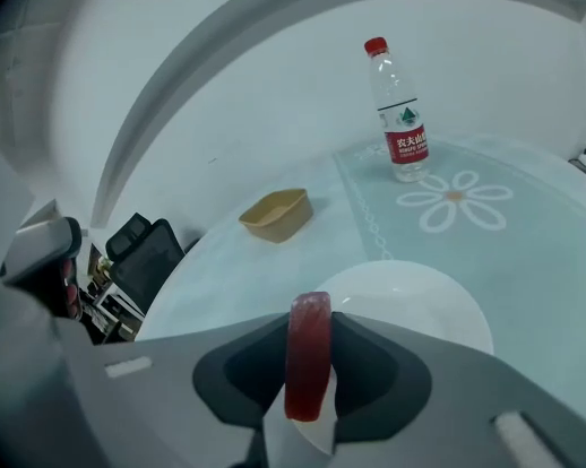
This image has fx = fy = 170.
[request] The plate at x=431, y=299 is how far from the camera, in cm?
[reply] 11 centimeters.
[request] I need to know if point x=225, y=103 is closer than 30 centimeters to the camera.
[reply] No.
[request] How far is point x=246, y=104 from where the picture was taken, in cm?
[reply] 67 centimeters.
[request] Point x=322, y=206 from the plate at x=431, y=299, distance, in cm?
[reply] 25 centimeters.
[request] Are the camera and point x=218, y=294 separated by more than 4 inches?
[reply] Yes.
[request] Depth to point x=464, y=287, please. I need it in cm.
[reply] 9 centimeters.
